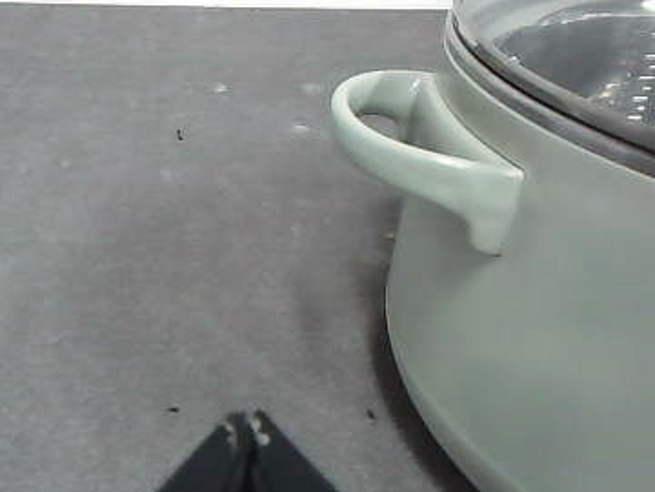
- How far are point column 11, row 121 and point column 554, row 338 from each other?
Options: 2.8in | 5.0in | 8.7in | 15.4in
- 15.4in
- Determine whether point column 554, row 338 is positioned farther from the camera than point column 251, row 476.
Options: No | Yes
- Yes
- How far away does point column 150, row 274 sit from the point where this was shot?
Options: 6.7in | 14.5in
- 14.5in
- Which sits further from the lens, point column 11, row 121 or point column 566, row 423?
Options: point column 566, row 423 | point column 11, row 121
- point column 11, row 121
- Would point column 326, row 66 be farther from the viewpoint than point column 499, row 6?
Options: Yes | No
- Yes
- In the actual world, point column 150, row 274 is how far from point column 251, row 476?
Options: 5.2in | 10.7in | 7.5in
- 10.7in
